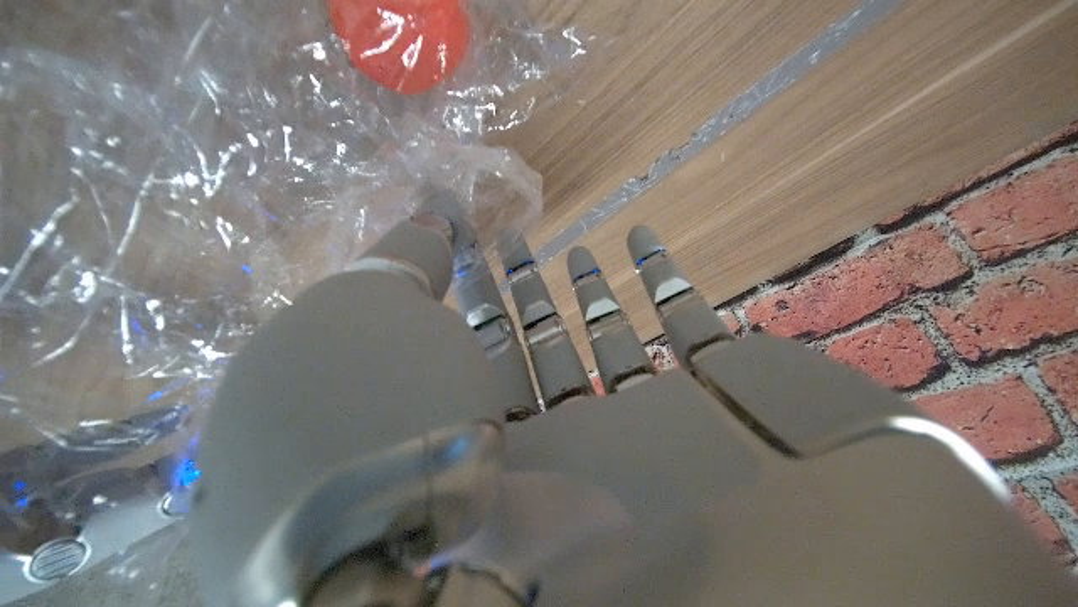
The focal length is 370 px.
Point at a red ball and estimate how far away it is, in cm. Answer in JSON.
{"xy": [400, 36], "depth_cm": 14.0}
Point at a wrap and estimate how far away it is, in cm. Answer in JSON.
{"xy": [187, 221], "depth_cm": 18.4}
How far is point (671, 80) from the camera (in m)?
0.196
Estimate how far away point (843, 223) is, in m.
0.362
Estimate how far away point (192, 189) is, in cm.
17.1
